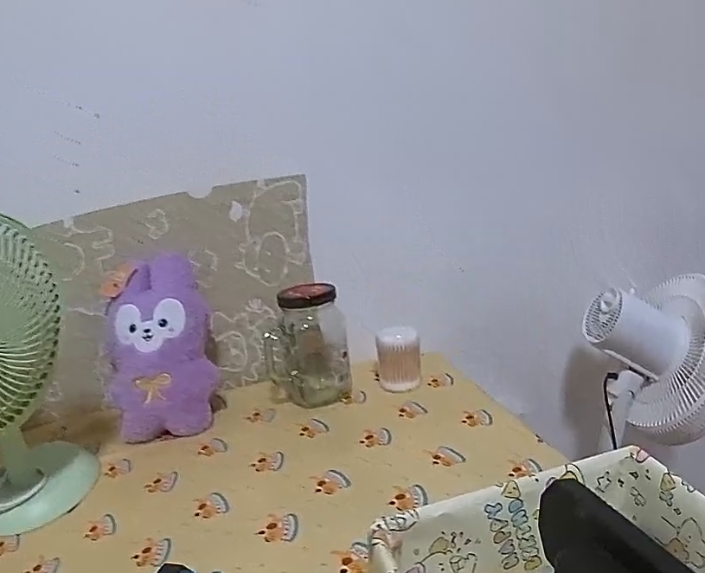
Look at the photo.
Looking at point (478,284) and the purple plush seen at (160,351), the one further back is point (478,284).
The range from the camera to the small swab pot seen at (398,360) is 66.1 centimeters.
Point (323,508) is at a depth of 44.1 centimeters.
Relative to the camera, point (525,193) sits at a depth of 80.5 centimeters.
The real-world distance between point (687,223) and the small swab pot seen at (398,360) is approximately 69.2 centimeters.
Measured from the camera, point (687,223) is 91.2 centimeters away.
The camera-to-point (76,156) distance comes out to 61.6 centimeters.
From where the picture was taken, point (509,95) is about 76.5 centimeters away.
